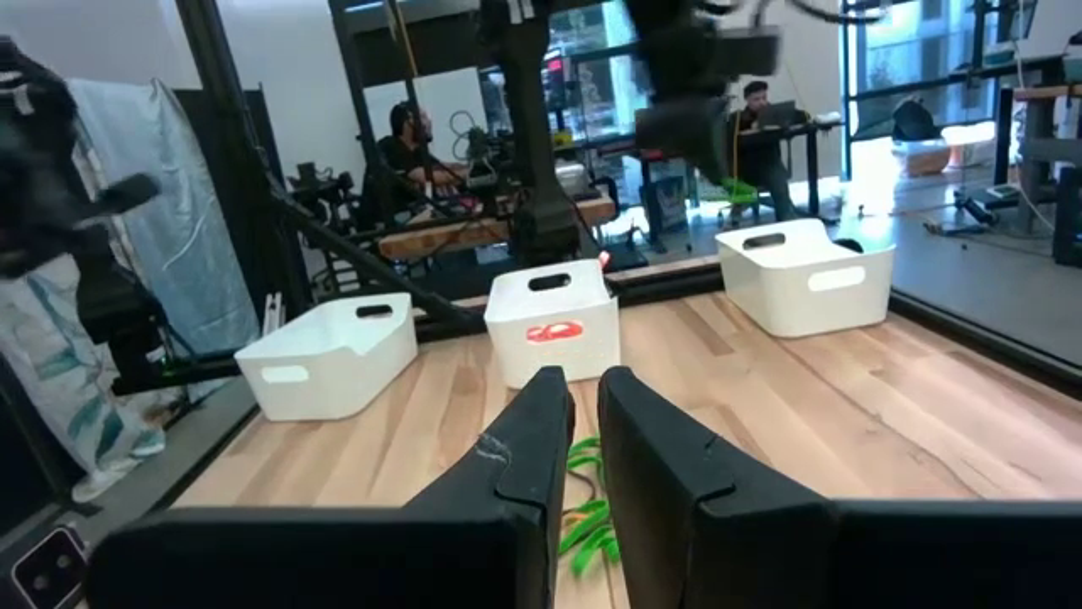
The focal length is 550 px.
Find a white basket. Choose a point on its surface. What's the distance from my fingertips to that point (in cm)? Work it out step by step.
Where the fingertips would meet: pixel (593, 399), depth ≈ 10.9 cm
White basket: pixel (325, 362), depth ≈ 56.7 cm
Ahead = object depth - fingertip depth = 56.7 - 10.9 = 45.8 cm
Right of the fingertips ≈ -23.1 cm
Down from the fingertips ≈ 4.0 cm
Straight-line distance = √(ahead² + right² + down²) = √(45.8² + (-23.1)² + 4.0²) = 51.5 cm
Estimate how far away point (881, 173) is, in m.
4.00
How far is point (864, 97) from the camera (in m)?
3.87
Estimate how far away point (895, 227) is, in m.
3.52
